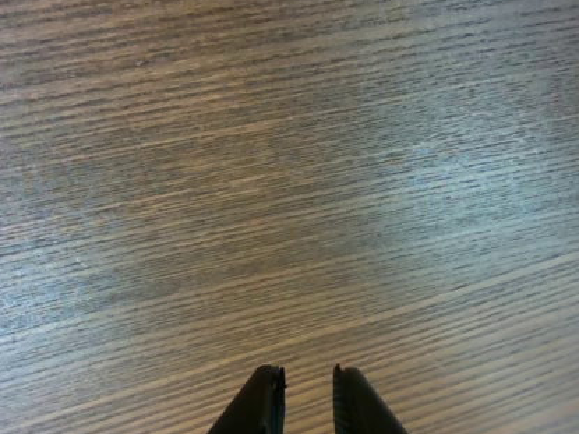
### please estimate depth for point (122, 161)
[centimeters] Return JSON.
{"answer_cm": 11.1}

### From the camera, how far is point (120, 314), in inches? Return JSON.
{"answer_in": 5.3}

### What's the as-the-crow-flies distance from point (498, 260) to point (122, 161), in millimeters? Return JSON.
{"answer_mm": 130}

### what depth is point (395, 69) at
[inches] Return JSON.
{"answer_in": 4.5}

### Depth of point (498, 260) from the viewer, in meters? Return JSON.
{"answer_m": 0.160}

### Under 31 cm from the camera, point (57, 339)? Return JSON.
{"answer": true}

